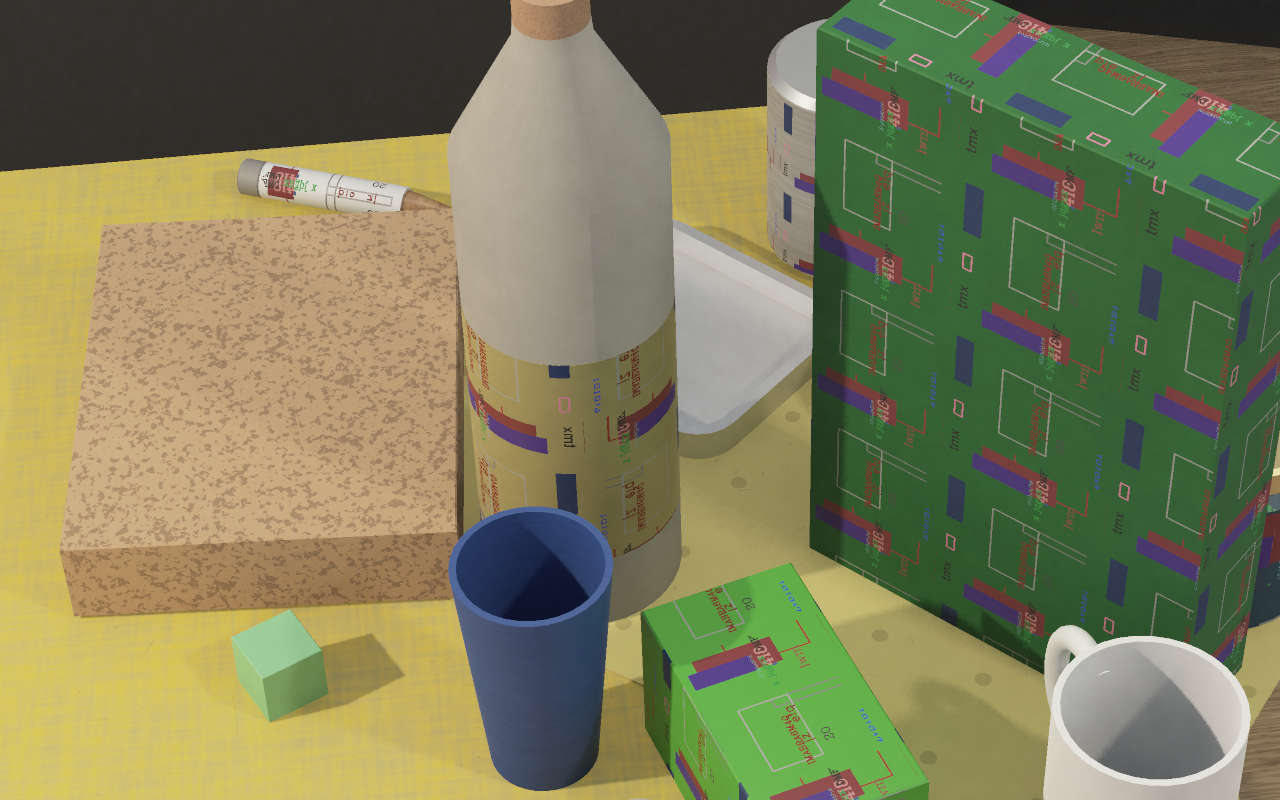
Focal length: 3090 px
Question: How much distance separates the camera from point x=808, y=65?
A. 3.0 feet
B. 4.7 feet
C. 1.2 feet
D. 1.9 feet
Answer: B

Question: What's the distance from my viewpoint to the box at x=269, y=415?
A. 0.4 feet
B. 1.0 feet
C. 4.5 feet
D. 2.1 feet
Answer: C

Question: How far does the camera sit from the block at x=280, y=665?
A. 2.9 feet
B. 4.2 feet
Answer: B

